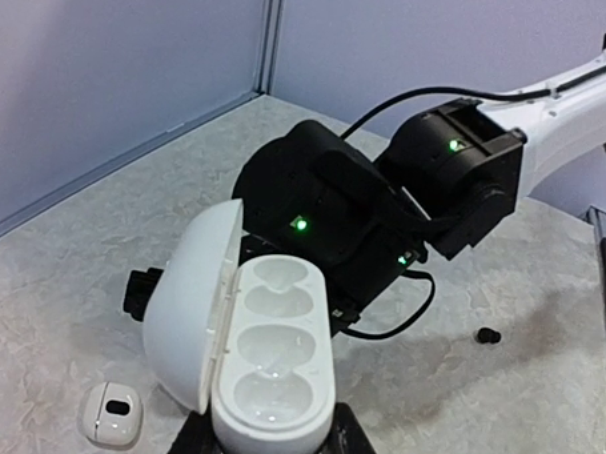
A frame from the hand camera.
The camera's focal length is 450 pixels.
the open white charging case at pixel (x=271, y=362) depth (from camera): 8.6 centimetres
the open white charging case at pixel (x=271, y=362) to the spot at pixel (x=284, y=405) straight line: 1.0 centimetres
the spot at pixel (x=397, y=24) distance to camera: 77.4 centimetres
range to the spot at pixel (x=565, y=365): 45.2 centimetres
the spot at pixel (x=284, y=405) z distance from camera: 7.9 centimetres
